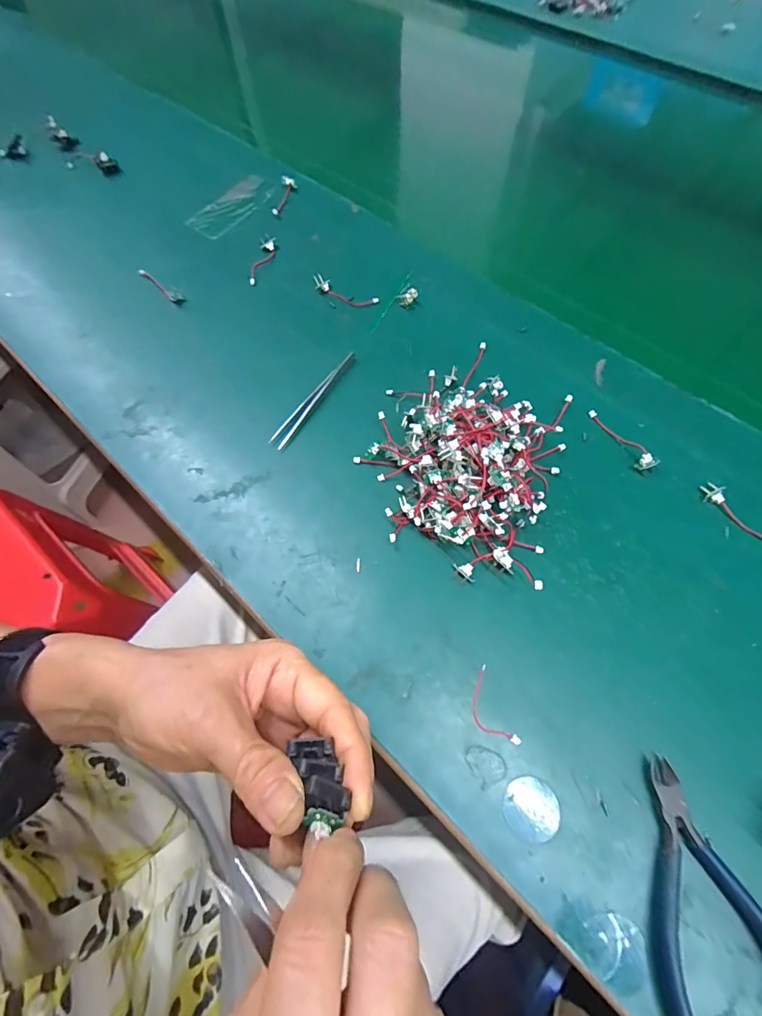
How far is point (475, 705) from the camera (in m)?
0.249
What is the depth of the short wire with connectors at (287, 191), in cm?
45.4
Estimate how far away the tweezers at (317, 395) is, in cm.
35.3
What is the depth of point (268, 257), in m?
0.411
